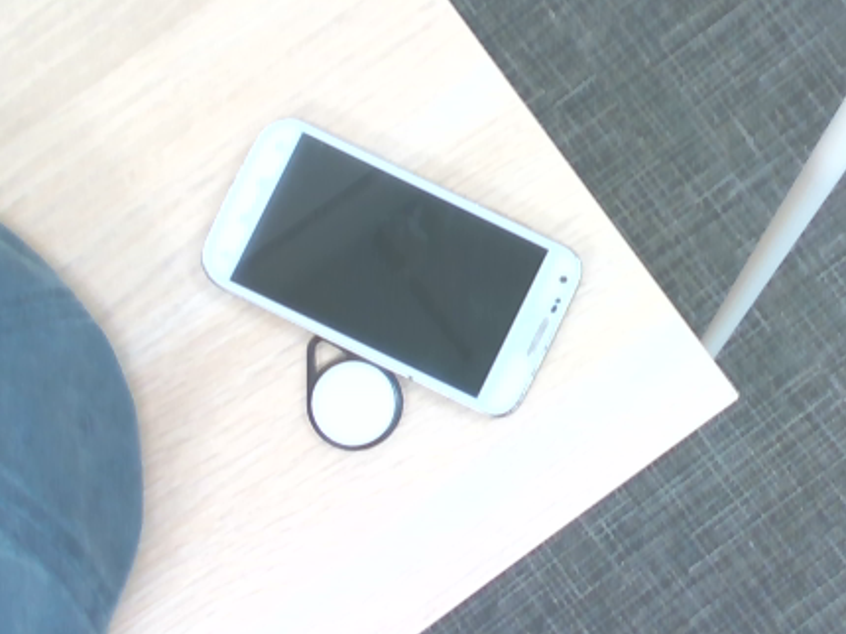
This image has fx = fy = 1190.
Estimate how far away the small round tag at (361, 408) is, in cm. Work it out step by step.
True size ≈ 3.7 cm
Endpoints: (305, 382), (396, 425)
Apparent size = sqrt((396 - 305)^2 + (425 - 382)^2) = 101 px
Distance = focal length * true size / apparent size = 1190 * 3.7 / 101 = 43.6 cm
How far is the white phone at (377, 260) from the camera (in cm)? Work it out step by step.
True size ≈ 12.9 cm
Endpoints: (229, 191), (552, 342)
Apparent size = sqrt((552 - 229)^2 + (342 - 191)^2) = 357 px
Distance = focal length * true size / apparent size = 1190 * 12.9 / 357 = 43.0 cm
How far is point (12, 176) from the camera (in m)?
0.44
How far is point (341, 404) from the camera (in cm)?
43.7
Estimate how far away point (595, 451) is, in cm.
43.8
